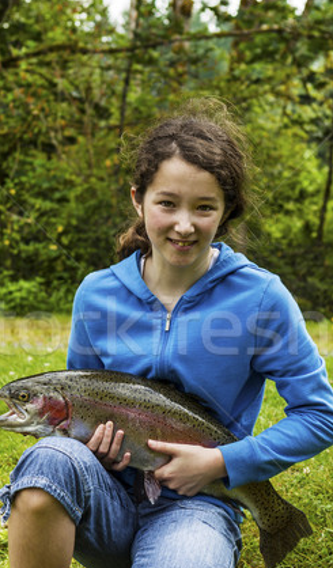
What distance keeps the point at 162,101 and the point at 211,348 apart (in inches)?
301

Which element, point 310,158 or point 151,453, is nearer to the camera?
point 151,453

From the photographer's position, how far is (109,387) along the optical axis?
6.61 ft

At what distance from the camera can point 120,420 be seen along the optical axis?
6.63ft

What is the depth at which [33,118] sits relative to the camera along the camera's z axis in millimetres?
9274

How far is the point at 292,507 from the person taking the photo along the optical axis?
7.01ft

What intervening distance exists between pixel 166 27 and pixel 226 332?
7578mm

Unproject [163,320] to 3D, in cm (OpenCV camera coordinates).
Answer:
(-1, 11, 223)

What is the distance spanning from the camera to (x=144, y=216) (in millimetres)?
2296

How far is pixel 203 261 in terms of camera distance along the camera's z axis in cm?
227

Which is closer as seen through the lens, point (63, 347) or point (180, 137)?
point (180, 137)

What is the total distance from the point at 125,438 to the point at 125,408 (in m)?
0.09

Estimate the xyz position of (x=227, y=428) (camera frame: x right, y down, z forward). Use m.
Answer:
(0.18, 0.42, 2.18)

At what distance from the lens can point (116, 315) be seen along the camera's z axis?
2.29m

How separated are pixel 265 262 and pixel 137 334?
702 cm

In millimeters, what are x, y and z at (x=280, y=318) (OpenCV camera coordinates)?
(317, 97, 2099)

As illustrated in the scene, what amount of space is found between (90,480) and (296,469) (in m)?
1.62

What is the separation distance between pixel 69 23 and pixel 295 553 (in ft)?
27.0

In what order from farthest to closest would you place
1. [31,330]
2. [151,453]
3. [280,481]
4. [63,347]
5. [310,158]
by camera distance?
[310,158] > [31,330] > [63,347] > [280,481] > [151,453]

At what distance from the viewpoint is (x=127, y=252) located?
2.54 m

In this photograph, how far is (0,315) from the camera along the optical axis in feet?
26.7

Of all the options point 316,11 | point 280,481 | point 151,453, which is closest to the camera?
point 151,453
